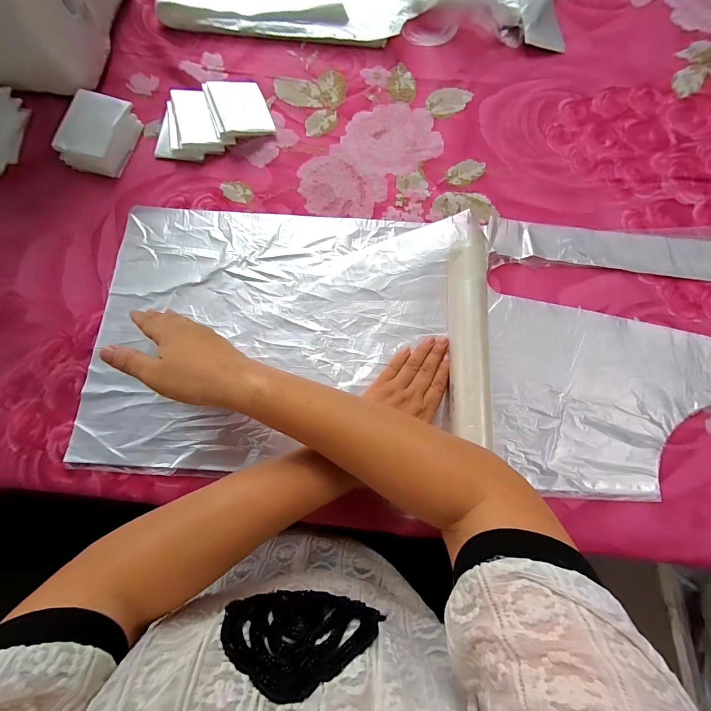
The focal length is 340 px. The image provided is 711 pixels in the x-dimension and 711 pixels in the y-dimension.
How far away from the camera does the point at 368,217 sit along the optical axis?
1.343 ft

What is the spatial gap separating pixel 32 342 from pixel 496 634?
1.589ft

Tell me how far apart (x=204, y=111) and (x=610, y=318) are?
532mm

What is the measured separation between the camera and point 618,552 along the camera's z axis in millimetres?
318

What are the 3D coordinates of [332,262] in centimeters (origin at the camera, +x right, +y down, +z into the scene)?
(-2.6, -10.7, 39.2)

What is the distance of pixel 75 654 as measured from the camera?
17.1 centimetres

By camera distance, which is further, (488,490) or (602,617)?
(488,490)

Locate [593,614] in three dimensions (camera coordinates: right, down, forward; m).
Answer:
(0.112, 0.122, 0.161)

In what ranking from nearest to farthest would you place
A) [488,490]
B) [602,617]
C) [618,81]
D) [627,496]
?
[602,617] < [488,490] < [627,496] < [618,81]

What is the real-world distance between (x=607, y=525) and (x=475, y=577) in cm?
22.6

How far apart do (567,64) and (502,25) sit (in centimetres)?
10.2

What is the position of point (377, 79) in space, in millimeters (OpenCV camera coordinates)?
(29, -367, 455)

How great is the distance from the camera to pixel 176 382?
0.265 meters

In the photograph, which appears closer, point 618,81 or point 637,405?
point 637,405

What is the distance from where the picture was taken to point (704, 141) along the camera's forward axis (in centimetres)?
43.1

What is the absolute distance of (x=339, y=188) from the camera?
0.418 meters

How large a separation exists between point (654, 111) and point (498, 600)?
601 millimetres

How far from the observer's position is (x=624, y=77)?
0.456m

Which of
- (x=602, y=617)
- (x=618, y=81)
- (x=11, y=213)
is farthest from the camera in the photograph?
(x=618, y=81)

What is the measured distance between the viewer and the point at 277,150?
0.429 m

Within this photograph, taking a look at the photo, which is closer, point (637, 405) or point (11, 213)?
point (637, 405)

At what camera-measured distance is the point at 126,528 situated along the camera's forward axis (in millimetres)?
235

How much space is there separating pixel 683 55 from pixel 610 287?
1.202ft
